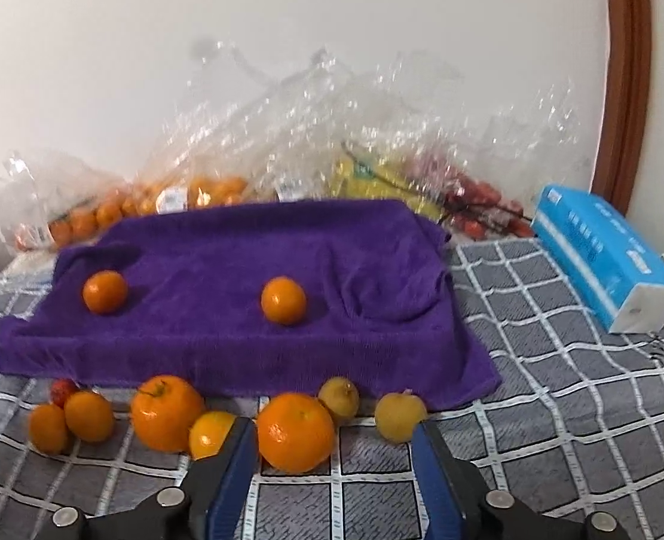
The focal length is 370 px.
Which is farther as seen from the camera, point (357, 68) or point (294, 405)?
point (357, 68)

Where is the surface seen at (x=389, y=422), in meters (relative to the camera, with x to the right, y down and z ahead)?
(0.030, 0.076, 0.173)

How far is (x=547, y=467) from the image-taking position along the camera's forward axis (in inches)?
5.80

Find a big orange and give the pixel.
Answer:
[295,432]

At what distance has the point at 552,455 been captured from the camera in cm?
15.1

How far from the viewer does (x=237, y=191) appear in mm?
443

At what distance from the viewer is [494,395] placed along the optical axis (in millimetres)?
195

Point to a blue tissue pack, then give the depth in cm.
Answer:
(602, 262), 24.3 cm

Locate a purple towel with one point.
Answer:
(237,333)

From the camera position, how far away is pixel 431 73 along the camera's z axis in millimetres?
317

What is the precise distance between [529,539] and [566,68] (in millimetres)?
609

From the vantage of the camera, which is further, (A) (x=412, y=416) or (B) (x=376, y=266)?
(B) (x=376, y=266)

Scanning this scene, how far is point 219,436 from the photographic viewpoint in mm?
160

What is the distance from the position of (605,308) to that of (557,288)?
0.155ft

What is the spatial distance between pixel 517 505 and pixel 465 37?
0.536 m

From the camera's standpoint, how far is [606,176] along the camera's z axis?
0.468m

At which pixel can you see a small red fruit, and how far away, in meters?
(64, 390), 0.193 meters

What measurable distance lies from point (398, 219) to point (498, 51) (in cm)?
32.9

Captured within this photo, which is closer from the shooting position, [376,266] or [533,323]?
[533,323]

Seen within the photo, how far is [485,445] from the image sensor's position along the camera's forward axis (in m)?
0.166

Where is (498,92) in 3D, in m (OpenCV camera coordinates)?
(0.233, -0.265, 0.451)
